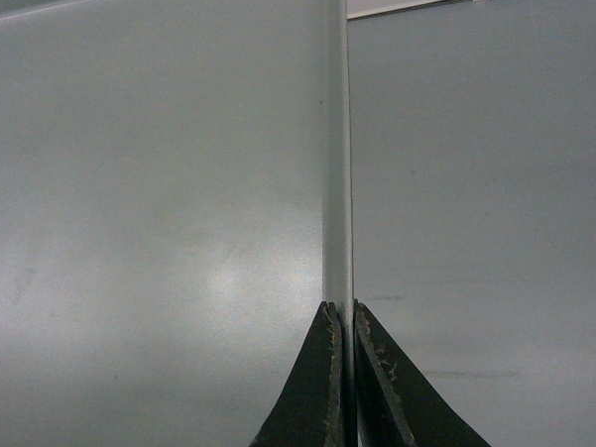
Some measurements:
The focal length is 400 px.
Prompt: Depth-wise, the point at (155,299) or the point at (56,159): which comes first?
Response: The point at (155,299) is closer to the camera.

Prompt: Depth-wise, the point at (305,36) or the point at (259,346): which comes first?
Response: The point at (259,346) is closer to the camera.

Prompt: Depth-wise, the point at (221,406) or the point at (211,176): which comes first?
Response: The point at (221,406) is closer to the camera.

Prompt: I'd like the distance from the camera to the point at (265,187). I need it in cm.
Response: It's roughly 12.6 cm from the lens.

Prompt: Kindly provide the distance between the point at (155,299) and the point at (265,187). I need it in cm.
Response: I'd say 4.8 cm.

